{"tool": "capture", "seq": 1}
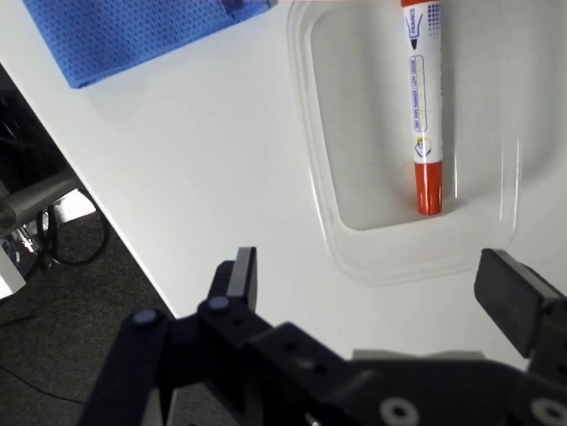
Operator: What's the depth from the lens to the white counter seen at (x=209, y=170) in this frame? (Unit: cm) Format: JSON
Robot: {"estimate_cm": 29.1}
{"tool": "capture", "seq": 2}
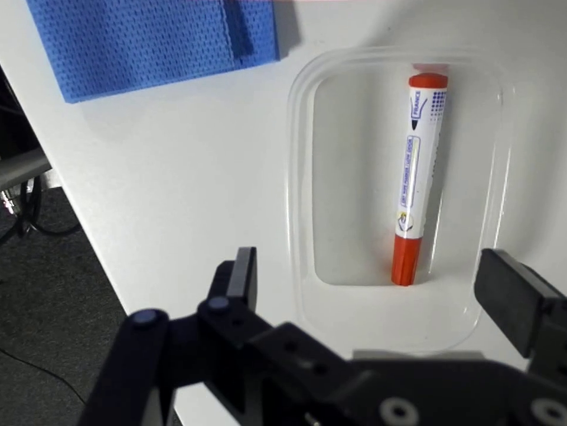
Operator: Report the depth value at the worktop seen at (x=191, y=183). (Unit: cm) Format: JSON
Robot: {"estimate_cm": 28.6}
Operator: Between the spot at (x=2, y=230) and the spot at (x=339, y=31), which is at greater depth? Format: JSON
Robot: {"estimate": "spot at (x=2, y=230)"}
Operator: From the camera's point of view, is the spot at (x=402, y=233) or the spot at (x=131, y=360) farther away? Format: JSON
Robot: {"estimate": "spot at (x=402, y=233)"}
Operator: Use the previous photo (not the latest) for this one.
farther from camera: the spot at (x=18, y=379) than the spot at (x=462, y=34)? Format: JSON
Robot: {"estimate": true}
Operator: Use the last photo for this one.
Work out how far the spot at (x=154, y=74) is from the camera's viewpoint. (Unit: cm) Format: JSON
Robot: {"estimate_cm": 25.2}
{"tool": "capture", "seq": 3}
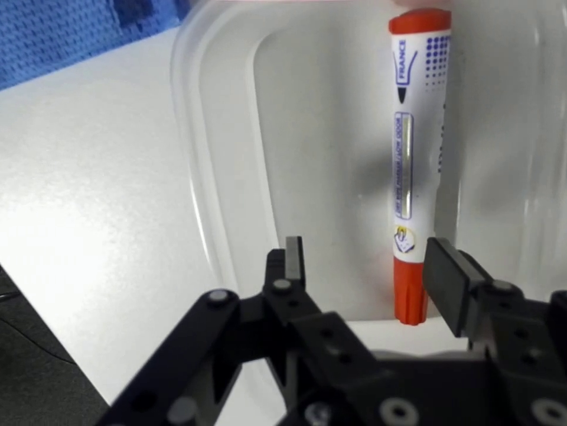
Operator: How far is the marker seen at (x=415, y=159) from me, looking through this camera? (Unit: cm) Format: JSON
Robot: {"estimate_cm": 17.6}
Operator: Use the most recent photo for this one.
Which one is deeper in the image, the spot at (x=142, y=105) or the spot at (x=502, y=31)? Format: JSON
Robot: {"estimate": "spot at (x=142, y=105)"}
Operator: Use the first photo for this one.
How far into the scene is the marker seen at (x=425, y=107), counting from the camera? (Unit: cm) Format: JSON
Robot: {"estimate_cm": 26.6}
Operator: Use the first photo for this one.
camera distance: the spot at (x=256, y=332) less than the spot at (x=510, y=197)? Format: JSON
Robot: {"estimate": true}
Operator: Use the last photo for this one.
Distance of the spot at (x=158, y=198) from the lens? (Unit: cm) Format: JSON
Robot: {"estimate_cm": 21.4}
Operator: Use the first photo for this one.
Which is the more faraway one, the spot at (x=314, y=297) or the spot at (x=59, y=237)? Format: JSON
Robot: {"estimate": "spot at (x=59, y=237)"}
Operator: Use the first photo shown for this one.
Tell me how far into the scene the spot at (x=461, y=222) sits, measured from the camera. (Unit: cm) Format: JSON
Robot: {"estimate_cm": 30.7}
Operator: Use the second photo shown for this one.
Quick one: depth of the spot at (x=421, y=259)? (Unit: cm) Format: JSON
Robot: {"estimate_cm": 30.2}
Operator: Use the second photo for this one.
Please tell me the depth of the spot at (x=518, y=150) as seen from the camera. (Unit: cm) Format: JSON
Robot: {"estimate_cm": 27.2}
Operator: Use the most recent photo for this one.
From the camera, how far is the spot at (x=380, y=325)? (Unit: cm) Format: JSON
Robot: {"estimate_cm": 23.2}
